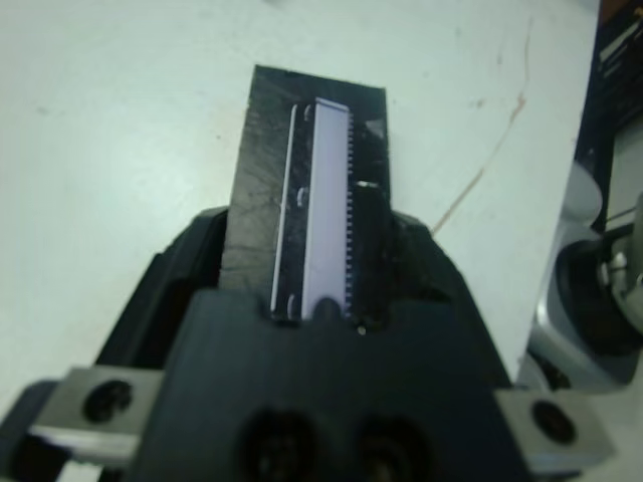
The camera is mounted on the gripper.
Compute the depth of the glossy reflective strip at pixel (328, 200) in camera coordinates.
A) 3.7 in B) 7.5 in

A)

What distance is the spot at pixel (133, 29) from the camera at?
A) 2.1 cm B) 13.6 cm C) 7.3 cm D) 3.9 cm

B)

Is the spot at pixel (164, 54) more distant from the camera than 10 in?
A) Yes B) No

B)

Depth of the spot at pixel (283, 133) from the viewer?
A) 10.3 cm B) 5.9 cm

A)

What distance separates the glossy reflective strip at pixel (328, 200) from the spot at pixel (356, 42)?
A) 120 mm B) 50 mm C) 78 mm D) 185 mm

A)

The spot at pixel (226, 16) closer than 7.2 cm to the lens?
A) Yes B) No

B)

